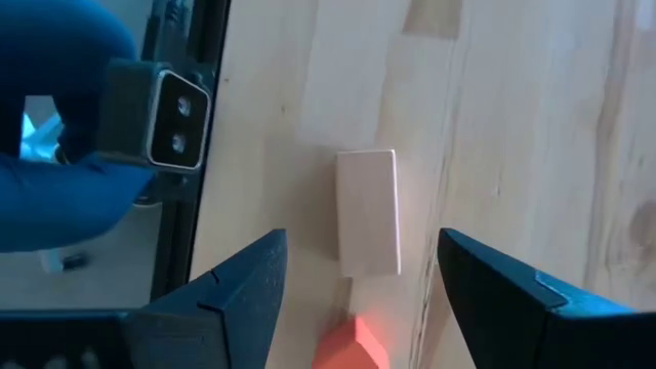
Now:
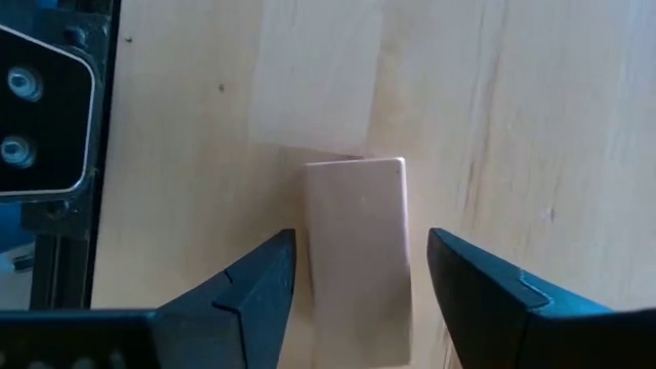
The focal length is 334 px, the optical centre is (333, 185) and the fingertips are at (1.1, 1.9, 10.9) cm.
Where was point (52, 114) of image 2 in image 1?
[191, 123]
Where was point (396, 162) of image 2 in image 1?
[389, 152]
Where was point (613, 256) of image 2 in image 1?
[541, 225]
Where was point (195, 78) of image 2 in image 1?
[266, 103]
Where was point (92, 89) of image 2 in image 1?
[207, 111]
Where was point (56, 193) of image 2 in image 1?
[189, 169]
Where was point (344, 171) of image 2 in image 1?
[358, 155]
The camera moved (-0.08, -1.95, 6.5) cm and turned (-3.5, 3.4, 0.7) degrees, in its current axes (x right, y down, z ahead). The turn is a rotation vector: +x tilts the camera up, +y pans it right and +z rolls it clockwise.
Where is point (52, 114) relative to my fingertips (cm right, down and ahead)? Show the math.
In image 1: (191, 123)
Lens distortion: small
Without the rotation = (191, 123) rotated by (3.5, -3.4, -0.7) degrees = (164, 102)
Disparity in x = 164 - 52 = 112 px
Pixels from centre = 164 - 333 = -169 px
Depth = (focal length * move right - pixels from centre * move ahead) / disparity = (334 * (-0.08) - (-169) * 6.5) / 112 = (-26.72 - (-1098.5)) / 112 = 1071.78 / 112 = 9.6 cm
Right of the camera ~ -8.2 cm
Down from the camera ~ -2.1 cm
From the fingertips = (right, down, depth) - fingertips = (-8.2, -2.1, 9.6) - (1.1, 1.9, 10.9) = (-9.3, -4.0, -1.3) cm
Between the fingers? no
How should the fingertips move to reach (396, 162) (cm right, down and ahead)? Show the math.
In image 1: (389, 152)
Lens distortion: small
Without the rotation = (389, 152) rotated by (3.5, -3.4, -0.7) degrees = (369, 131)
Disparity in y = 131 - 162 = -31 px
Pixels from centre = 131 - 185 = -54 px
Depth = (focal length * move down - pixels from centre * move ahead) / disparity = (334 * (-1.95) - (-54) * 6.5) / (-31) = (-651.3 - (-351)) / (-31) = -300.3 / (-31) = 9.7 cm
Right of the camera = (x - centre x) * depth / focal length = (396 - 333) * 9.7 / 334 = 1.8 cm
Down from the camera = (y - centre y) * depth / focal length = (162 - 185) * 9.7 / 334 = -0.7 cm
From the fingertips = (right, down, depth) - fingertips = (1.8, -0.7, 9.7) - (1.1, 1.9, 10.9) = (0.7, -2.6, -1.2) cm
Between the fingers? no
